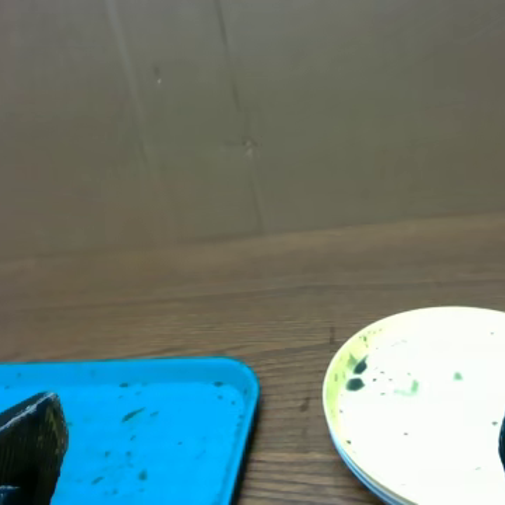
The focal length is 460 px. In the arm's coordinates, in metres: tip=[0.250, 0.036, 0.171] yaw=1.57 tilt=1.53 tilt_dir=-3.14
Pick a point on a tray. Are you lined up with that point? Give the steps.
Tray: at (117, 407)
Where the gripper would land if lowered vertically: below the image
Offset right in the image ≈ -0.172 m
Offset up in the image ≈ 0.208 m
Image right, in the arm's axes = (cos(yaw), sin(yaw)) = (cos(1.57), sin(1.57)) = (0.001, 1.000)
Image up, in the arm's axes = (-sin(yaw), cos(yaw)) = (-1.000, 0.001)
Move = offset right × image right + offset up × image up = -0.172 × (0.001, 1.000) + 0.208 × (-1.000, 0.001) = (-0.208, -0.172) m
Goal = tip + move = (0.250, 0.036) + (-0.208, -0.172) = (0.042, -0.136) m
Distance to move = √((-0.208)² + (-0.172)²) = 0.270 m
Lined up (within 0.02 m)? 0.270 ≥ 0.02, so no
